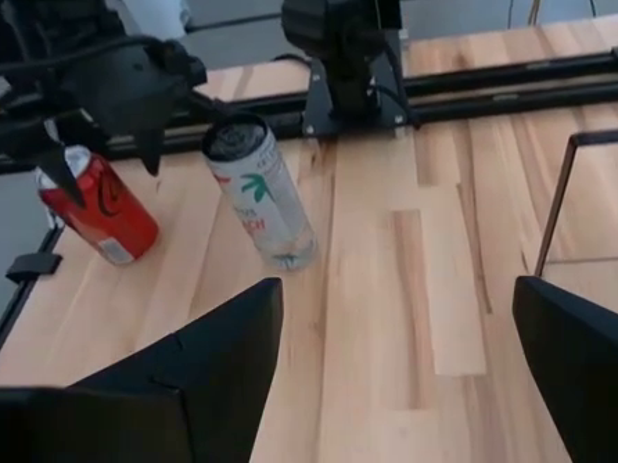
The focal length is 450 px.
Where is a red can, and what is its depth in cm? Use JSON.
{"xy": [112, 222], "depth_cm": 44.3}
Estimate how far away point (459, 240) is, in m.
0.442
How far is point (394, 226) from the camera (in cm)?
46.5
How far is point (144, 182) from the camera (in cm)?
57.8
